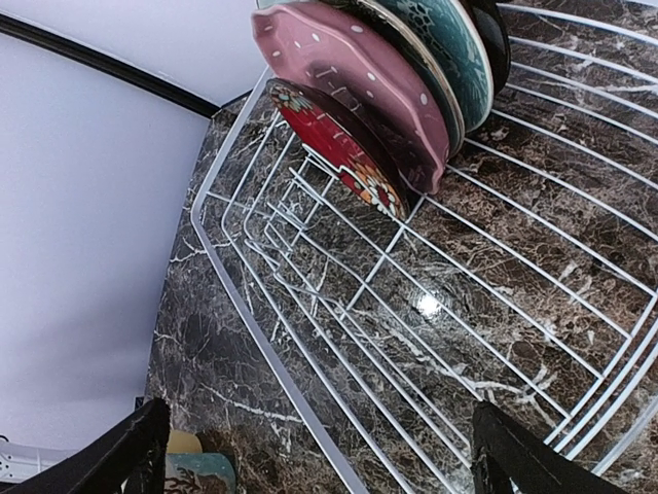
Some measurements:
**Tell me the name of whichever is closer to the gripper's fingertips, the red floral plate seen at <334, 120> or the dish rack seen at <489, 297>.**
The red floral plate

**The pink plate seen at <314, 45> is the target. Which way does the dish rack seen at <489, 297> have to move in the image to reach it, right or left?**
Left

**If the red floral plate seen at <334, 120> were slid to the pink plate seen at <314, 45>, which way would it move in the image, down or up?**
Up

